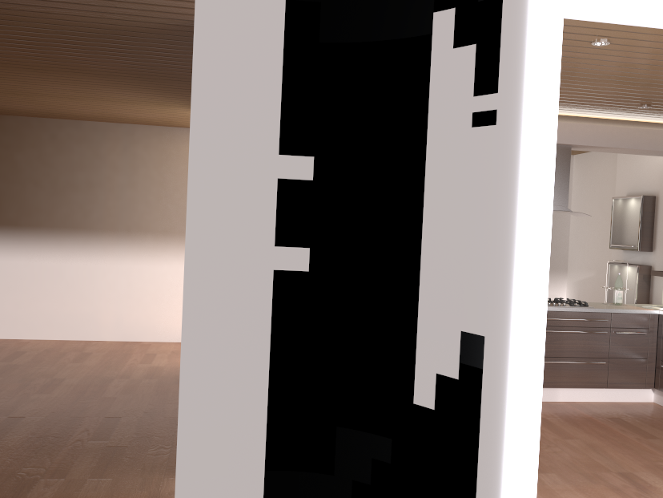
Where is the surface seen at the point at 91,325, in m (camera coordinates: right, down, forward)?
(-2.97, 0.95, 8.90)

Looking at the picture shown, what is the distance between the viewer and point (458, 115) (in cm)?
288

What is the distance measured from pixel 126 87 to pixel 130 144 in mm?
2575

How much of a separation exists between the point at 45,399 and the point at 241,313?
3933 millimetres

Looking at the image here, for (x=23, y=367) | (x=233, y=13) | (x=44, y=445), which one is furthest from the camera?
(x=23, y=367)

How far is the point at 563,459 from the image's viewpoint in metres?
4.95

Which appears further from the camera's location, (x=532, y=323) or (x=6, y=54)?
(x=6, y=54)

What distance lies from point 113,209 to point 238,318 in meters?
6.58

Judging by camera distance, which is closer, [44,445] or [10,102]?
[44,445]

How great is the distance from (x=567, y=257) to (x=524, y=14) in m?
7.36

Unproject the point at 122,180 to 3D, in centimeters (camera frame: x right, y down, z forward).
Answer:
(-258, -85, 888)

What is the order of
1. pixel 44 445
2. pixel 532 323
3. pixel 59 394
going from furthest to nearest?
pixel 59 394, pixel 44 445, pixel 532 323

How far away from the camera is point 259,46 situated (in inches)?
108

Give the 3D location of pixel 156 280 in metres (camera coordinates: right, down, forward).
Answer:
(-2.19, 0.39, 8.99)

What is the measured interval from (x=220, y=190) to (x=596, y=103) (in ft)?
14.1

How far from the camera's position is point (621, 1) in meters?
2.96

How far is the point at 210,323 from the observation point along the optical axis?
2.77 m

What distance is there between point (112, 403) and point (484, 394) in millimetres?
3946

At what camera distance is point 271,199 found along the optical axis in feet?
9.13

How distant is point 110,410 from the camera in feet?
18.9

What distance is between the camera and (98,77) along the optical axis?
5.99 m

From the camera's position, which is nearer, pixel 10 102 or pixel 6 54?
pixel 6 54

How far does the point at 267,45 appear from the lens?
2.76 meters
